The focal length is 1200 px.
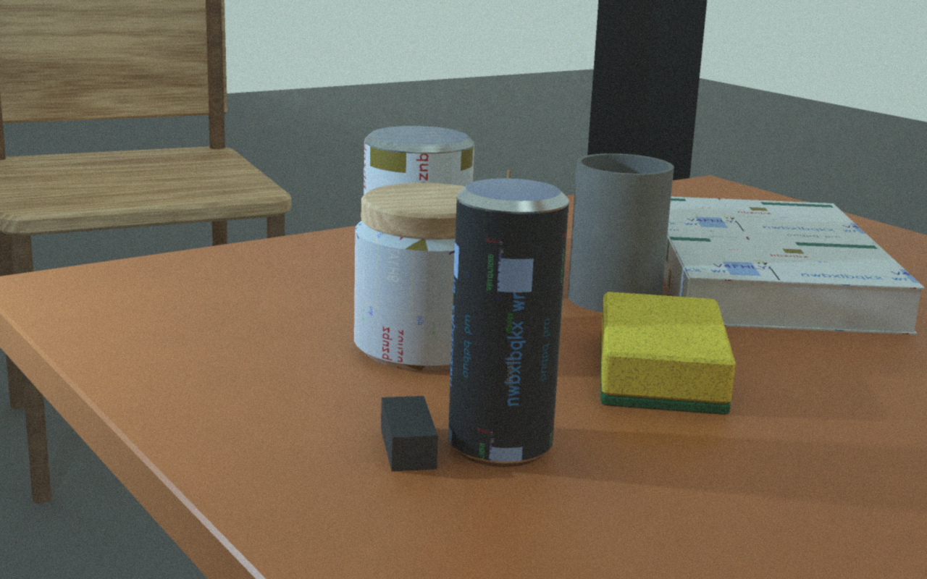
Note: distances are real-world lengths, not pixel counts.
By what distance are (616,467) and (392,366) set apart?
168 millimetres

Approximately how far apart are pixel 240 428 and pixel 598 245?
29.2 centimetres

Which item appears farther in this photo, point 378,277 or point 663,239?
point 663,239

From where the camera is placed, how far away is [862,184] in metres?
4.211

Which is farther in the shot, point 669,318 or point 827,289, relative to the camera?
point 827,289

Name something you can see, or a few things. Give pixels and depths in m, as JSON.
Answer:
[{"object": "book", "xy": [786, 267], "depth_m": 0.814}, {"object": "mug", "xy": [618, 227], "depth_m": 0.790}]

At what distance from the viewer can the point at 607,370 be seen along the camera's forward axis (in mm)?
655

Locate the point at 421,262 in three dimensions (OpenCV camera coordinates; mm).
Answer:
(-23, -15, 672)

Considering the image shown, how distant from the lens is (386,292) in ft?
2.245

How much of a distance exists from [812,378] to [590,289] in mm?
165

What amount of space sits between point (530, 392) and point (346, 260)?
35.9 centimetres

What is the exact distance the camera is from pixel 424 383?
0.681m

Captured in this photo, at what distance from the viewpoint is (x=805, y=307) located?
2.591 ft

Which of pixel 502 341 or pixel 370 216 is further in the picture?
pixel 370 216

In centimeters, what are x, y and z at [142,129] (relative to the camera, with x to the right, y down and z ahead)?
(-125.5, -62.7, 467.9)

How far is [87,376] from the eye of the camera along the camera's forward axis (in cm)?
67.3

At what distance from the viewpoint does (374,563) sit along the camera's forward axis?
49.8 centimetres

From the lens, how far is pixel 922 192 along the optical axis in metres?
4.127
